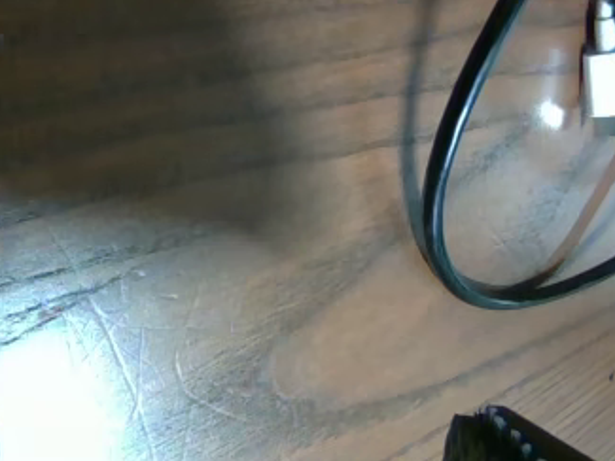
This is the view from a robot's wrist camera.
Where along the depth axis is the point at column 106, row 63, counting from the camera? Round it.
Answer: Looks like 9 centimeters.
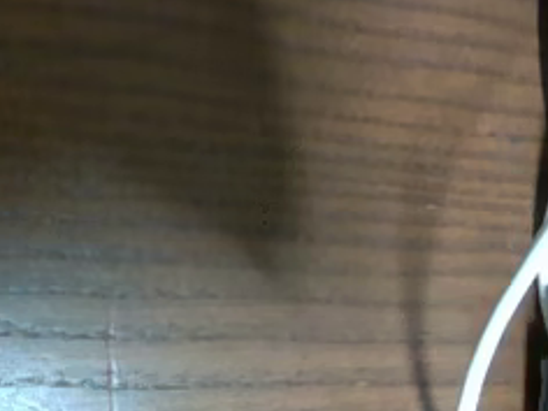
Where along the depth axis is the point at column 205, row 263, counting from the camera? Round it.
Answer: Looks like 12 centimeters.
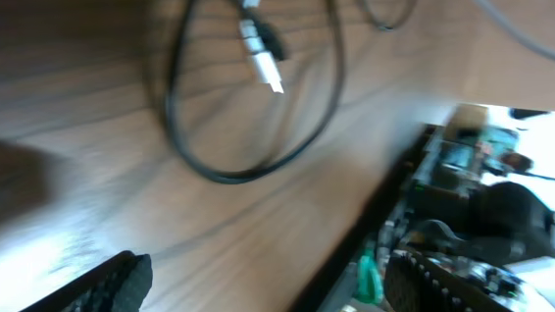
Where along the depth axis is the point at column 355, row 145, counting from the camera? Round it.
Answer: Looks like 30 centimeters.
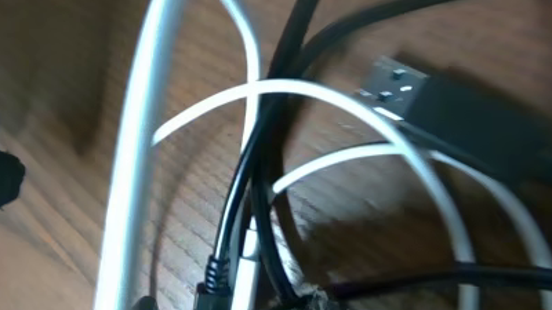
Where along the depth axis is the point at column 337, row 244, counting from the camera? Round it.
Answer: Looks like 12 centimeters.
